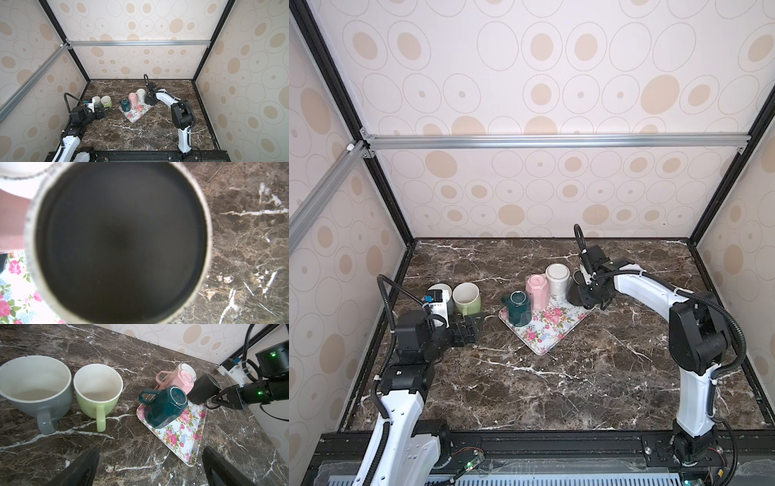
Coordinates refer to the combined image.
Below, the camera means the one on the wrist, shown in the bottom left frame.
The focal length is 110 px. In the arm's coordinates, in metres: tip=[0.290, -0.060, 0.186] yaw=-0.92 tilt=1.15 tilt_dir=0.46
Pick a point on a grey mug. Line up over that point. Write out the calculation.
Grey mug: pixel (32, 388)
Going straight down, the gripper lands at: (115, 467)
Offset right in the picture: about -0.176 m
Offset up in the picture: about 0.107 m
Picture right, in the arm's axes = (cos(yaw), sin(yaw)) = (cos(-0.92), sin(-0.92)) = (0.606, -0.796)
Picture up, in the arm's axes = (-sin(yaw), cos(yaw)) = (0.796, 0.606)
Move = offset right * picture right + offset up * picture up = -0.176 * (0.606, -0.796) + 0.107 * (0.796, 0.606) = (-0.021, 0.205) m
New position = tip + move = (0.290, -0.060) + (-0.021, 0.205) = (0.269, 0.145) m
Distance to move = sqrt((-0.021)^2 + 0.205^2) = 0.206 m
Lined up to begin with (within 0.02 m)? 0.206 >= 0.02, so no
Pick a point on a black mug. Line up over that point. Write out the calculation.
Black mug: pixel (202, 389)
Going straight down, the gripper lands at: (115, 467)
Offset right in the picture: about 0.250 m
Offset up in the picture: about 0.217 m
Picture right, in the arm's axes = (cos(yaw), sin(yaw)) = (cos(-0.92), sin(-0.92)) = (0.606, -0.796)
Picture up, in the arm's axes = (-sin(yaw), cos(yaw)) = (0.796, 0.606)
Move = offset right * picture right + offset up * picture up = 0.250 * (0.606, -0.796) + 0.217 * (0.796, 0.606) = (0.324, -0.067) m
New position = tip + move = (0.290, -0.060) + (0.324, -0.067) = (0.614, -0.127) m
Distance to move = sqrt(0.324^2 + (-0.067)^2) = 0.331 m
Lined up to begin with (within 0.02 m)? 0.331 >= 0.02, so no
